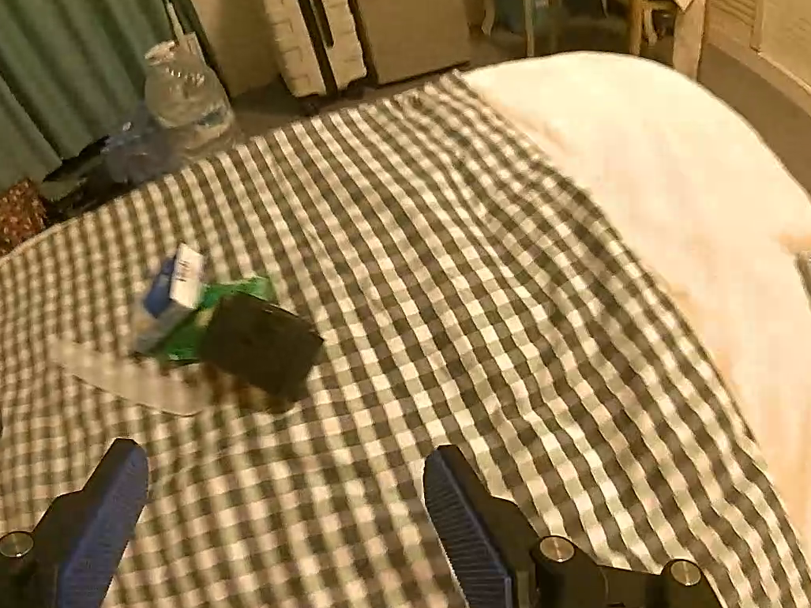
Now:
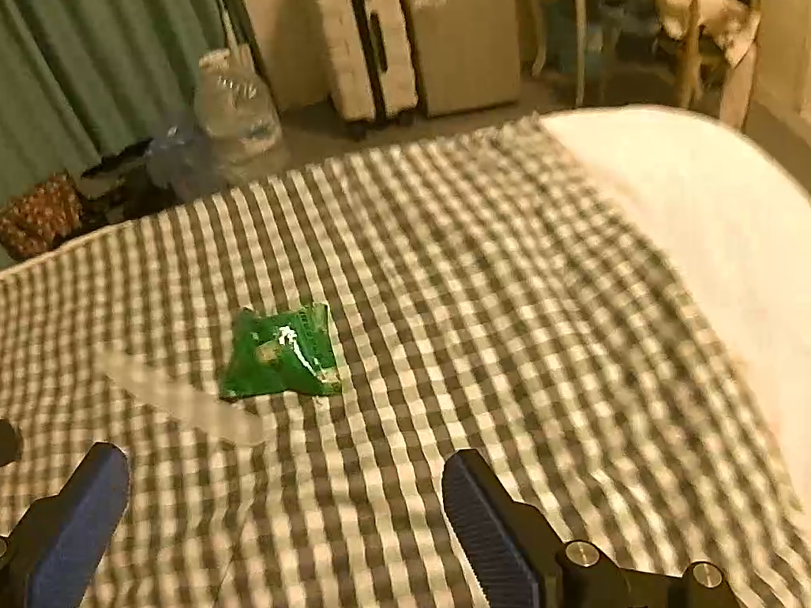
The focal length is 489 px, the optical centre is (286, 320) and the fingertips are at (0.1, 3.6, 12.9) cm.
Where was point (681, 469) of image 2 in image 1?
[619, 404]
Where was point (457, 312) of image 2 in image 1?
[377, 268]
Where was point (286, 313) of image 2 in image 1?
[216, 287]
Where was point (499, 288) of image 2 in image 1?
[418, 241]
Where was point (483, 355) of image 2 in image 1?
[404, 308]
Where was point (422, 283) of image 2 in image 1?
[342, 244]
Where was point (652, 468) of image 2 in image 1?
[587, 405]
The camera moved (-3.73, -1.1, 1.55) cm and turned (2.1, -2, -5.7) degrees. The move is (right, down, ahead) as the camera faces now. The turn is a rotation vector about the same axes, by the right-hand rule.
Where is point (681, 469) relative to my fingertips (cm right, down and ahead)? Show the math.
In image 1: (619, 404)
Lens distortion: too large to triangulate
Estimated depth ≈ 20.0 cm
Right of the camera ≈ 22.6 cm
Down from the camera ≈ 8.5 cm
Offset = (right, down, depth) - fingertips = (22.6, 8.5, 20.0) - (0.1, 3.6, 12.9) = (22.5, 4.9, 7.1) cm
Between the fingers? no
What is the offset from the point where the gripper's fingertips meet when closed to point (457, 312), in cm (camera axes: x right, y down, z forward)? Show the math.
In image 1: (377, 268)
Lens distortion: too large to triangulate
Estimated depth ≈ 31.1 cm
Right of the camera ≈ 11.4 cm
Down from the camera ≈ -0.6 cm
Offset = (right, down, depth) - fingertips = (11.4, -0.6, 31.1) - (0.1, 3.6, 12.9) = (11.3, -4.2, 18.2) cm
Between the fingers? no
